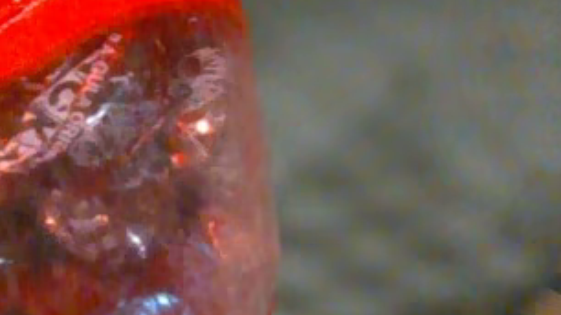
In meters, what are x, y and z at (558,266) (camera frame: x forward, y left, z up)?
(0.265, -0.113, -0.045)

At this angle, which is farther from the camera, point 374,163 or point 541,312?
point 541,312

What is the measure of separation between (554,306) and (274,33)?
0.16 m

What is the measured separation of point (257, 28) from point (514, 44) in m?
0.10

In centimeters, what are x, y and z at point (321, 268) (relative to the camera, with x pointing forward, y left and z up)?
(22.8, -1.4, -4.2)

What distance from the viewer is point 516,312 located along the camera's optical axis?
261mm

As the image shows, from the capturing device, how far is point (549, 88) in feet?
0.82

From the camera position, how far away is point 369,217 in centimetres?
23.2

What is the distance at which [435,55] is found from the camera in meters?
0.23

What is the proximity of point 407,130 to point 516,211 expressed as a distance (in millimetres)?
61

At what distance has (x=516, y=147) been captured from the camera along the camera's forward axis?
250 millimetres

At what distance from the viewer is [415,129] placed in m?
0.23

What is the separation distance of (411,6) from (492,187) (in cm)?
7.9

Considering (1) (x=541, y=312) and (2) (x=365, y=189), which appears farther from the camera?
(1) (x=541, y=312)

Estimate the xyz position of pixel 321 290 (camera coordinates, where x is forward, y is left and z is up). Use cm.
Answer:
(22.9, -1.5, -5.0)

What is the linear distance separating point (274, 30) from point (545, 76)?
0.370ft

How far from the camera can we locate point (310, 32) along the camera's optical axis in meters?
0.21

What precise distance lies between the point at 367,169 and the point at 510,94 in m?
0.07

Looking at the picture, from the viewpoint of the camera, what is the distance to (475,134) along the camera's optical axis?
242 millimetres

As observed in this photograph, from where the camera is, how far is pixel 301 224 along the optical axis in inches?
8.75

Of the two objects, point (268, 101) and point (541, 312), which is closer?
point (268, 101)
